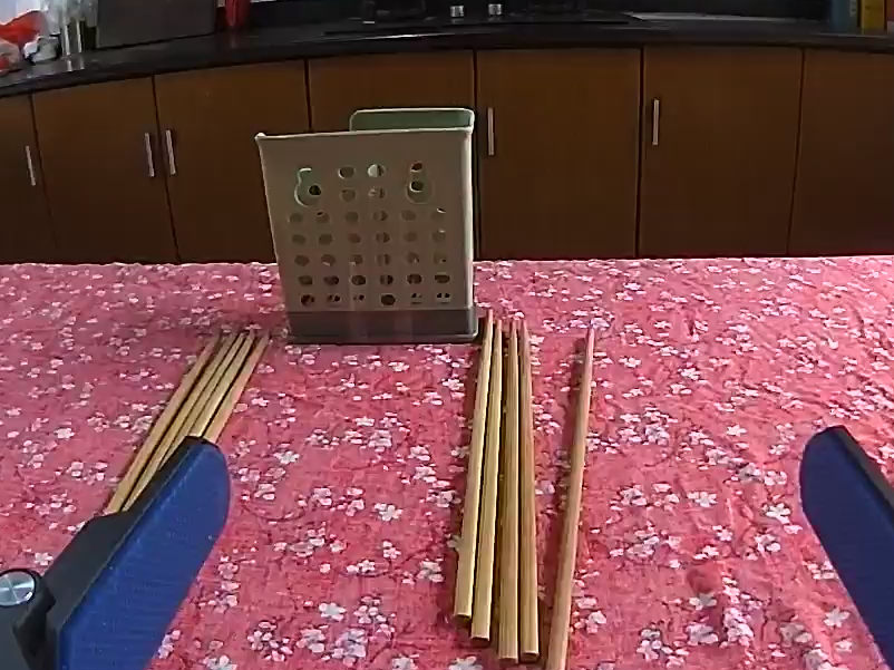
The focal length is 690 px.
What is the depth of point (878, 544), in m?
0.077
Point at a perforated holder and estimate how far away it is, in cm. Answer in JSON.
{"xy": [371, 209], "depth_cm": 41.0}
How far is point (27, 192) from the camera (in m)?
1.456
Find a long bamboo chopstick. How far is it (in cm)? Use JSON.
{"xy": [582, 415], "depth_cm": 35.7}
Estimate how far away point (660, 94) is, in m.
1.527
